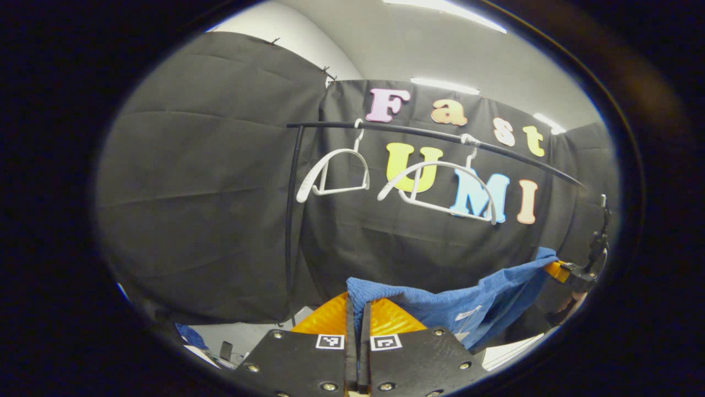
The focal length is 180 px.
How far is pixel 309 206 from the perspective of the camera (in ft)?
3.468

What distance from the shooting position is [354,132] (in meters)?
1.018

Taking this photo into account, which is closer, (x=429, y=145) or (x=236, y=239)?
(x=236, y=239)

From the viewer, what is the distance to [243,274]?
739 mm

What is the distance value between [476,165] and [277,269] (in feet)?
4.397

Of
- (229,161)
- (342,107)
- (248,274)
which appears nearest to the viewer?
(229,161)

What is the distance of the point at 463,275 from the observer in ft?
2.400

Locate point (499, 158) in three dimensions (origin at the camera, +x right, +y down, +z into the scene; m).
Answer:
(0.829, -0.272, 0.703)

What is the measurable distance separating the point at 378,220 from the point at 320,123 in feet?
2.210

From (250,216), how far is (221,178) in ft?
0.871

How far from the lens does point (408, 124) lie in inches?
36.87

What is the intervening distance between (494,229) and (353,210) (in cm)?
80.1

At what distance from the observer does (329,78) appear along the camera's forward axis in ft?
3.566

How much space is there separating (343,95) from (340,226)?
3.296ft

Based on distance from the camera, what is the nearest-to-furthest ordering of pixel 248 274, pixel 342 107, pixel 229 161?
pixel 229 161 → pixel 248 274 → pixel 342 107

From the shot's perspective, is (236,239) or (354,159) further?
(354,159)

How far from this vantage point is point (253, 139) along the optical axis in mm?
714

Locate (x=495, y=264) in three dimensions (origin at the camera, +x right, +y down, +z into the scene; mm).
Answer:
(786, 395, 662)

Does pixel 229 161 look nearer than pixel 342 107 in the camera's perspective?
Yes

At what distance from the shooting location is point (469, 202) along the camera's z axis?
764 millimetres

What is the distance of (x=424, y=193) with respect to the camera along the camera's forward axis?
0.877 meters

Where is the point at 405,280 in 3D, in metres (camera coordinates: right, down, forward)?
(0.293, 0.501, 0.855)

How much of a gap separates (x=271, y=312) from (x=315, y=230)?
0.750 meters
